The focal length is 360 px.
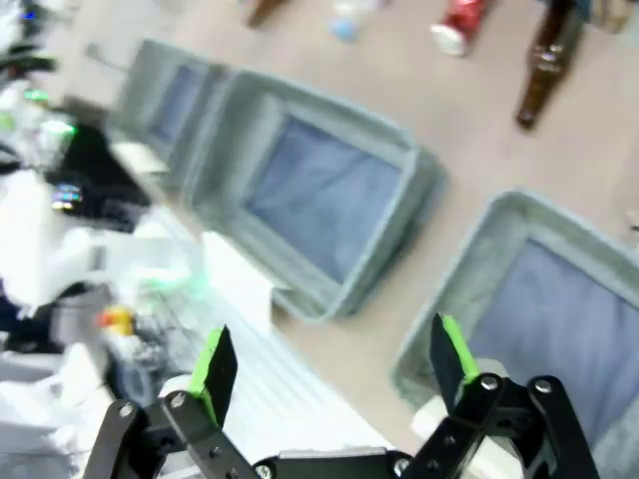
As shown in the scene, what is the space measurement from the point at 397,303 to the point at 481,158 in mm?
188

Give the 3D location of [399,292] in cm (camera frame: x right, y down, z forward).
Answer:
(8.5, 5.2, 39.9)

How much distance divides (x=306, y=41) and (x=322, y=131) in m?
0.188

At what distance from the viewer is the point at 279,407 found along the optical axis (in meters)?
0.618

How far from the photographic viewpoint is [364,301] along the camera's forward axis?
41.8 cm

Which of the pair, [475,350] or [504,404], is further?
[475,350]

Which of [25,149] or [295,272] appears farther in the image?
[25,149]

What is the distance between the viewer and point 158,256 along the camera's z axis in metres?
0.817

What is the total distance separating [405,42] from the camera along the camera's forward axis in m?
0.434

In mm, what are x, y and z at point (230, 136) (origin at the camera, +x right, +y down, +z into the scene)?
(-133, -156, 485)

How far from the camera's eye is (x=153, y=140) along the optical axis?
686mm

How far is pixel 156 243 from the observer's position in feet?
2.679

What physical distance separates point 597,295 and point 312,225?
34.3cm

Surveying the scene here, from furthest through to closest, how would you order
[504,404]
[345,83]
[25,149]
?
[25,149] > [345,83] > [504,404]

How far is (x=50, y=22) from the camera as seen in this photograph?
1.341 m

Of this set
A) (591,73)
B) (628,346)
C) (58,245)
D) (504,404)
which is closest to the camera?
(504,404)

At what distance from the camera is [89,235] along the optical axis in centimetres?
66.9

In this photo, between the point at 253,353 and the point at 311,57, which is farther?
the point at 253,353

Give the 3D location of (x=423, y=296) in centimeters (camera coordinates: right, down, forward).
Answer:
(10.8, 5.5, 38.3)

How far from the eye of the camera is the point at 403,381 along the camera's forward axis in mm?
328

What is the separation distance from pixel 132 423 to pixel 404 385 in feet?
0.950

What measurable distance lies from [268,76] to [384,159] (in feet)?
0.590

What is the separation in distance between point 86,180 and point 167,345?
1.539m
